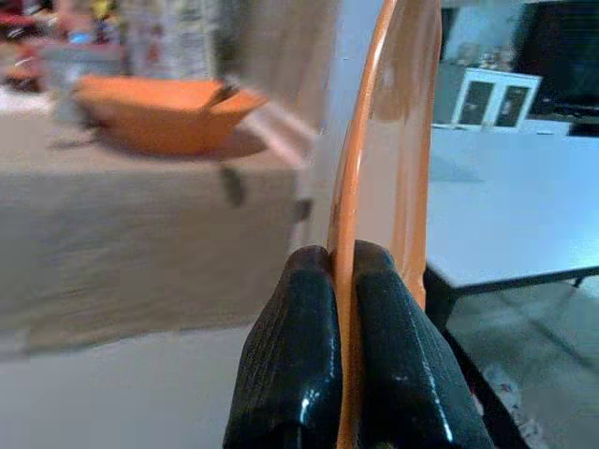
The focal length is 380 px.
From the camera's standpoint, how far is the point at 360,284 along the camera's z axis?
72mm

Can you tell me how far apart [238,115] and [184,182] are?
0.289 ft

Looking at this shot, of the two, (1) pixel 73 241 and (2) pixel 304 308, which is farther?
(1) pixel 73 241

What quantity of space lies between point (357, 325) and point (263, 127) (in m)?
0.40

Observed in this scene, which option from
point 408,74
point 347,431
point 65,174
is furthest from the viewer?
point 65,174

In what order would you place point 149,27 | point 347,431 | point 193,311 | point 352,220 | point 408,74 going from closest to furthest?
point 347,431 < point 352,220 < point 408,74 < point 193,311 < point 149,27

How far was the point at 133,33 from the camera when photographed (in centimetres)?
57.2

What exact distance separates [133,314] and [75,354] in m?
0.08

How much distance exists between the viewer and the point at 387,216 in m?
0.18

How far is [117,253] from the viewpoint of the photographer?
35.9 cm

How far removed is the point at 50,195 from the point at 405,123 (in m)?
0.30

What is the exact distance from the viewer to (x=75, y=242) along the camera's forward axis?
0.34 meters

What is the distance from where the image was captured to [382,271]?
7.4cm

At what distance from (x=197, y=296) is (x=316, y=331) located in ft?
1.23

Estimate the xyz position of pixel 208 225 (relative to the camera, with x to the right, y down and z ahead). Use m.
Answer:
(-0.092, 0.001, 0.375)

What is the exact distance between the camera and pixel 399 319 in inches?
2.50

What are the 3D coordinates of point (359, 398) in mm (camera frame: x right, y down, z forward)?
(9, 28, 61)

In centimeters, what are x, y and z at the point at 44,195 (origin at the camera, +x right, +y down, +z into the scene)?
(-21.5, -2.5, 31.6)

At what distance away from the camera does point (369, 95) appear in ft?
0.29

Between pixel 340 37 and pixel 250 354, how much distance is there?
312mm

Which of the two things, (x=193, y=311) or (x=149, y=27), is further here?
(x=149, y=27)

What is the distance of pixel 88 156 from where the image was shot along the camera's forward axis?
1.130 ft
